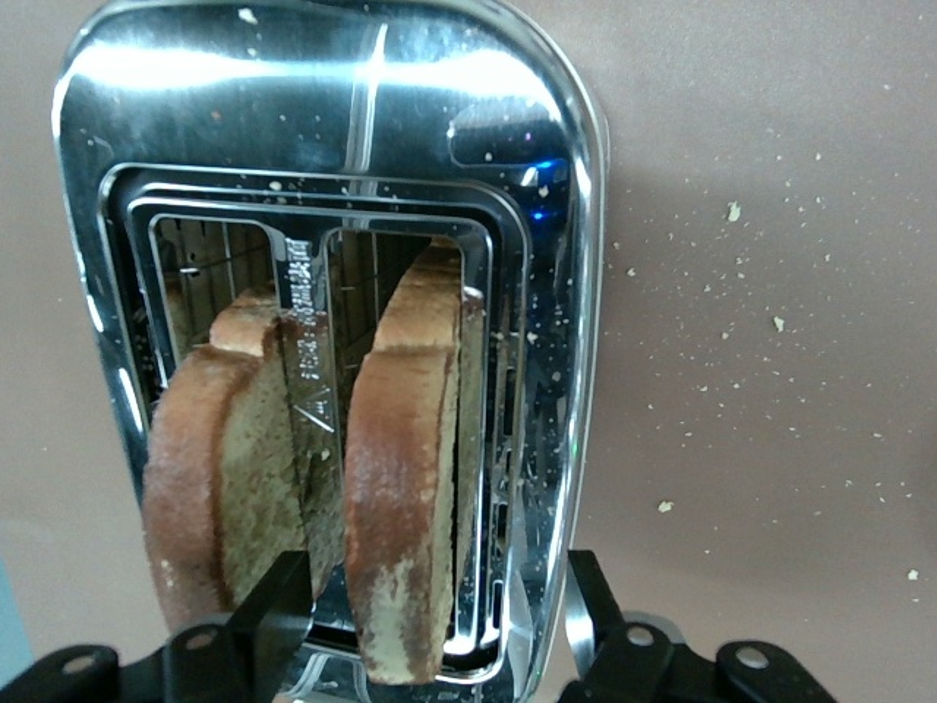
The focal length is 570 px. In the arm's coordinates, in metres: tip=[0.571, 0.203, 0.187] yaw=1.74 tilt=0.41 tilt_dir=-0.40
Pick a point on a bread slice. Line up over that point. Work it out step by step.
Bread slice: pixel (403, 498)
Where the gripper would land: (438, 572)
Offset right in the image ≈ 0.005 m (measured parallel to the ground, though from here the point appears left of the landing spot)
Offset up in the image ≈ 0.054 m
Image right, in the arm's axes = (cos(yaw), sin(yaw)) = (cos(1.74), sin(1.74)) = (-0.168, 0.986)
Image up, in the arm's axes = (-sin(yaw), cos(yaw)) = (-0.986, -0.168)
Move = offset right × image right + offset up × image up = 0.005 × (-0.168, 0.986) + 0.054 × (-0.986, -0.168) = (-0.054, -0.004) m
Target = tip + move = (0.571, 0.203) + (-0.054, -0.004) = (0.517, 0.199) m
Length of the move = √((-0.054)² + (-0.004)²) = 0.054 m
Lined up before moving (within 0.02 m)? 0.054 ≥ 0.02, so no
